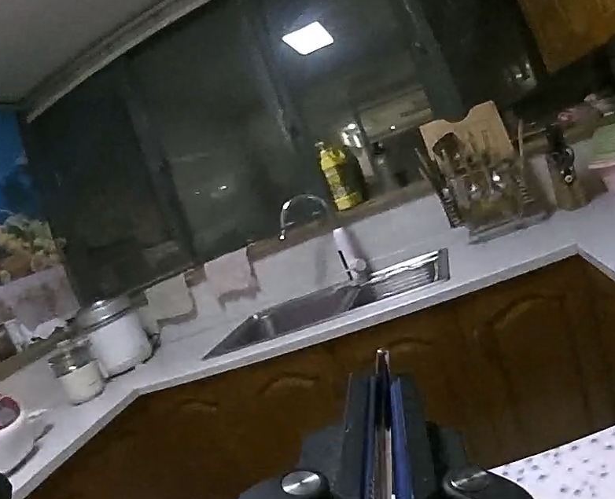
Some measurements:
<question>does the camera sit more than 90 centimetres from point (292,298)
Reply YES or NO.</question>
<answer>YES</answer>
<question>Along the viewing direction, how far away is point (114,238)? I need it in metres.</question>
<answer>2.269</answer>
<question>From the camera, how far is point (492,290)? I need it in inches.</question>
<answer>45.6</answer>
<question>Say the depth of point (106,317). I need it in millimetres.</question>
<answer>1766</answer>
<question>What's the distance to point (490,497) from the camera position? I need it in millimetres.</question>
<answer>66</answer>
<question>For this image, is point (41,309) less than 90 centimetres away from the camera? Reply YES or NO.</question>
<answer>NO</answer>
